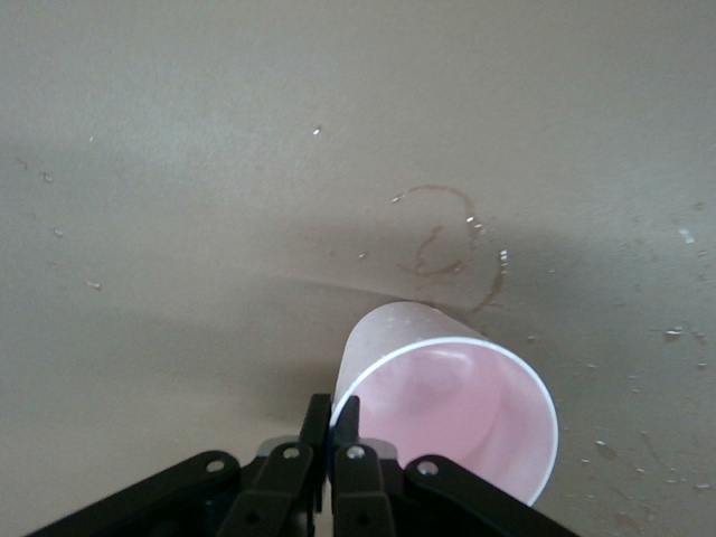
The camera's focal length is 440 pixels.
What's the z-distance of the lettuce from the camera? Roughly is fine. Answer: not in this picture
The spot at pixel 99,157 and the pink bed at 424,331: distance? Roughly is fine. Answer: not visible
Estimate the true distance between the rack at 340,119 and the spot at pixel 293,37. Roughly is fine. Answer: no rack in this image
